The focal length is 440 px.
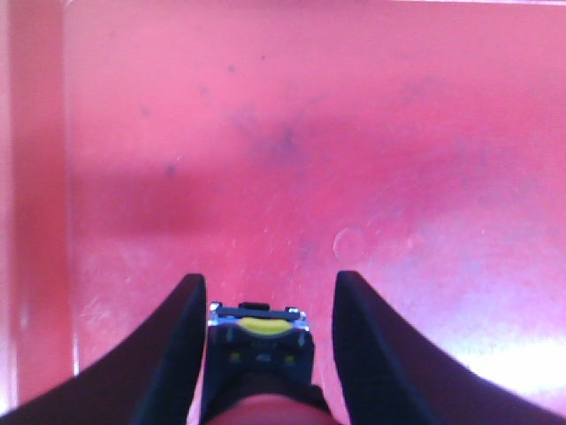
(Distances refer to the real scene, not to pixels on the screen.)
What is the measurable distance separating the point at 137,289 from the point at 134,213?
0.03 m

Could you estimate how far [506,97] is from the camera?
0.22m

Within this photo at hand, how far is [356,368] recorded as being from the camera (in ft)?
0.31

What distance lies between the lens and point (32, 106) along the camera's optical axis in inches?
7.06

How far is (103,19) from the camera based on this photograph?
18.5cm

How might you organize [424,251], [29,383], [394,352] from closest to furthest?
[394,352]
[29,383]
[424,251]

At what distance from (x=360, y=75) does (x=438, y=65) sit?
0.04m

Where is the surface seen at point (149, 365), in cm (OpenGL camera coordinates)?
(-2.1, -2.9, -7.3)

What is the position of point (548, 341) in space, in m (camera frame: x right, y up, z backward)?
(0.134, -0.072, -0.215)

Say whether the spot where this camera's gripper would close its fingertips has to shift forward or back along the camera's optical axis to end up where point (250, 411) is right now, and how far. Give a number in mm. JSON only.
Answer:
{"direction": "back", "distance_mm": 33}

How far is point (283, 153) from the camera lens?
7.80 inches

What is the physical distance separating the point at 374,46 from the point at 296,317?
0.14 m

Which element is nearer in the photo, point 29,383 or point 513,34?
point 29,383

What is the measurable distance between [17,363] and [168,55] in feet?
0.45

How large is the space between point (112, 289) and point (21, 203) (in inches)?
1.96

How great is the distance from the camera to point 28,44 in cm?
17.8

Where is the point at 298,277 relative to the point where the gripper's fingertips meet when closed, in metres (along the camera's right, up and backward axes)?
(0.011, -0.008, -0.076)

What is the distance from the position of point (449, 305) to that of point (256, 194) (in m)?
0.11

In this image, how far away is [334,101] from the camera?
205 mm

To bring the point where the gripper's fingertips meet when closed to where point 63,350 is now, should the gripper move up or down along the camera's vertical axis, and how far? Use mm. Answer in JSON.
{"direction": "down", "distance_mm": 33}

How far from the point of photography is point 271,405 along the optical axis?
8.8 cm

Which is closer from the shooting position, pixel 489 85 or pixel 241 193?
pixel 241 193

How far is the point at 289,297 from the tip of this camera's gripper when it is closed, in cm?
7.7

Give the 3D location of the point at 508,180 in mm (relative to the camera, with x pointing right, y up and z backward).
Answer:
(114, 6, -216)

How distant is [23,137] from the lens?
17.8cm

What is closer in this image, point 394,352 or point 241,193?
point 394,352

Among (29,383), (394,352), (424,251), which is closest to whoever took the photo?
(394,352)
